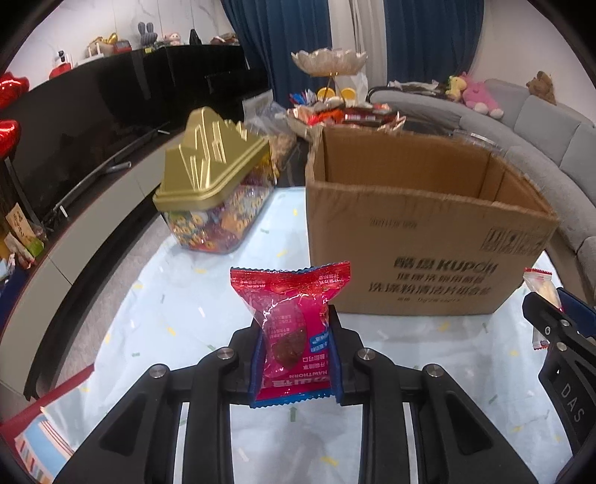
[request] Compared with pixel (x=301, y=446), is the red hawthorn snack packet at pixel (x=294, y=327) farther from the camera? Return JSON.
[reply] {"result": false}
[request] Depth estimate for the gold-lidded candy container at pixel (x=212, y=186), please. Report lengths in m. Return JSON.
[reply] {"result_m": 0.26}
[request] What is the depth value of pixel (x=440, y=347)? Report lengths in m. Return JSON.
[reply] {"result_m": 0.19}
